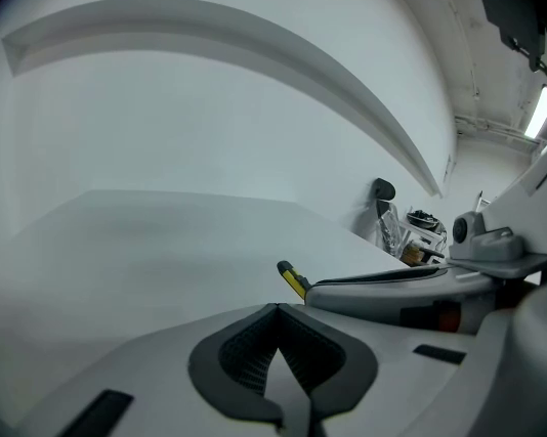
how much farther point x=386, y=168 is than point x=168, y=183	23.2 in
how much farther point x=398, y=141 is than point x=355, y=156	5.8 in
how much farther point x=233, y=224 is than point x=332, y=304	13.1 in
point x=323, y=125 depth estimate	30.4 in
